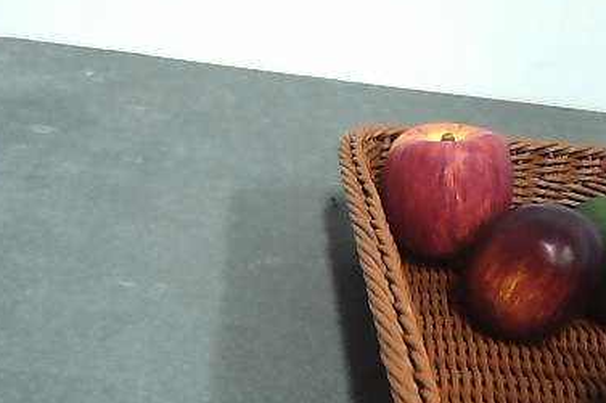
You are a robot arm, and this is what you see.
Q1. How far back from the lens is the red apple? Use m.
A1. 0.36

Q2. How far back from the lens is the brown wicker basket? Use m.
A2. 0.23

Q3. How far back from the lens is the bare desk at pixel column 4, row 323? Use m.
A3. 0.33

